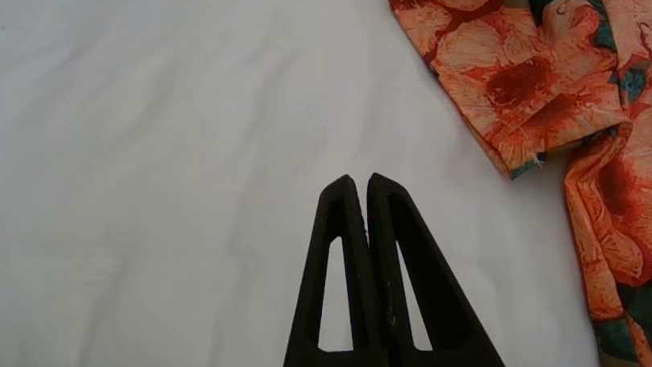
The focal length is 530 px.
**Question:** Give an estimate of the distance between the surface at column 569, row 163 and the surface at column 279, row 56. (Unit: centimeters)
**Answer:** 18.4

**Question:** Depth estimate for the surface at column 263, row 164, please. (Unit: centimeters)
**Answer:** 30.3

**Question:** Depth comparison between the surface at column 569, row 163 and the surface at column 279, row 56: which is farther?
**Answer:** surface at column 279, row 56

